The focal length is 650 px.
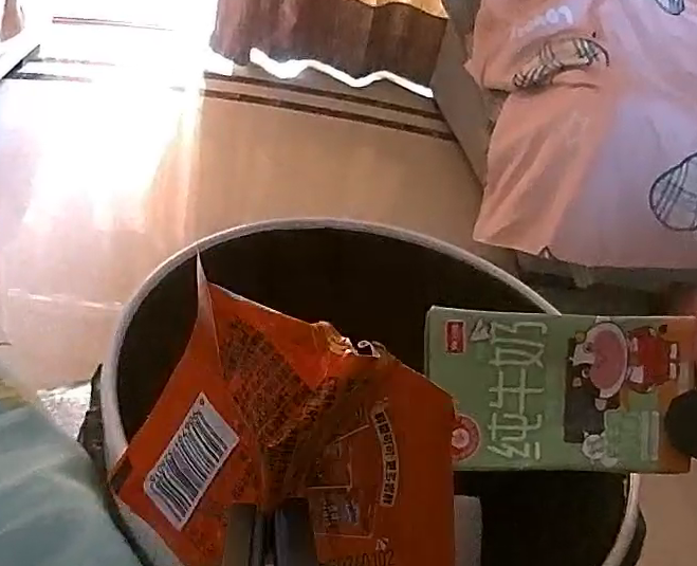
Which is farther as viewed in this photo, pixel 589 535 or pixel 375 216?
pixel 375 216

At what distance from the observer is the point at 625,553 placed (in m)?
0.191

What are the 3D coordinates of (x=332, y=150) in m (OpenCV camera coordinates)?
(-0.032, -0.302, 1.472)

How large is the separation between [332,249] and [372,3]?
163.1cm

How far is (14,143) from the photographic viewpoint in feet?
3.965

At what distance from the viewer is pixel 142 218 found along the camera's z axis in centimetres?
110.4

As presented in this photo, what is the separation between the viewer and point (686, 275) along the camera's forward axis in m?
1.111

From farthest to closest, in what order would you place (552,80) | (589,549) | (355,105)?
1. (355,105)
2. (552,80)
3. (589,549)

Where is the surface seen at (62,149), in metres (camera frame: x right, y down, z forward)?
(-0.575, -0.286, 1.231)

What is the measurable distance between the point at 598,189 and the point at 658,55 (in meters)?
0.312

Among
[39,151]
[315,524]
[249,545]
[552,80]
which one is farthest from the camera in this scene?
[39,151]

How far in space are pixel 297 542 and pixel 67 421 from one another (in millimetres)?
150

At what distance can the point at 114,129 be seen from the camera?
4.399 feet

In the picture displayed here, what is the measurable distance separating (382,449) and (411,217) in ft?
3.968

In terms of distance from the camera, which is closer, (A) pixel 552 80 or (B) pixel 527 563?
(B) pixel 527 563

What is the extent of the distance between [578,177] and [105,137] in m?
0.943

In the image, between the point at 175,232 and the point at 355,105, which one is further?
the point at 355,105

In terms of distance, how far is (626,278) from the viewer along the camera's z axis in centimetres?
112.6

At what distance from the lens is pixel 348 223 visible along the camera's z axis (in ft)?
0.978

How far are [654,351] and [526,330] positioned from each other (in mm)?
40

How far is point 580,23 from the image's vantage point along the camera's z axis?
109.9 centimetres

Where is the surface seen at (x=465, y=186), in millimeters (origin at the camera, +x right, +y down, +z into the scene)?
(273, -224, 1488)

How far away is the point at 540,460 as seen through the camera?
0.561 feet
